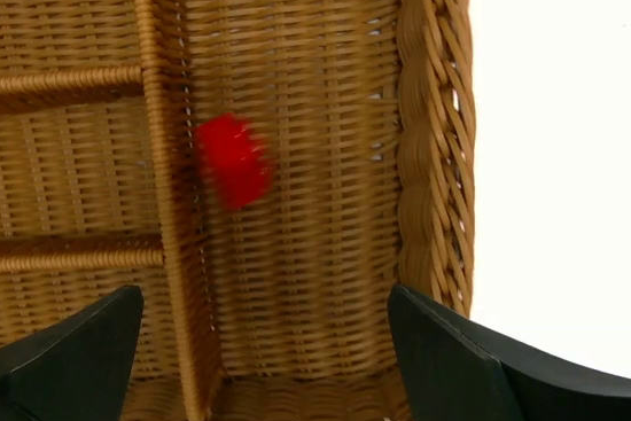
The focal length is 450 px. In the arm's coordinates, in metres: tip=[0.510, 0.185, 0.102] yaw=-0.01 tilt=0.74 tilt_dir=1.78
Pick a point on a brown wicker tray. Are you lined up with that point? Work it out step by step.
Brown wicker tray: pixel (61, 72)
Spot straight below the gripper: (302, 241)
Gap right in the image ≈ -0.108 m
Gap up in the image ≈ 0.085 m
Image right, in the arm's axes = (cos(yaw), sin(yaw)) = (cos(-0.01), sin(-0.01)) = (1.000, -0.010)
Image up, in the arm's axes = (-sin(yaw), cos(yaw)) = (0.010, 1.000)
Move = gap right × image right + gap up × image up = -0.108 × (1.000, -0.010) + 0.085 × (0.010, 1.000) = (-0.107, 0.086) m
New position = tip + move = (0.510, 0.185) + (-0.107, 0.086) = (0.403, 0.271) m
Distance to move = √((-0.107)² + 0.086²) = 0.137 m
Lined up (within 0.02 m)? 0.137 ≥ 0.02, so no
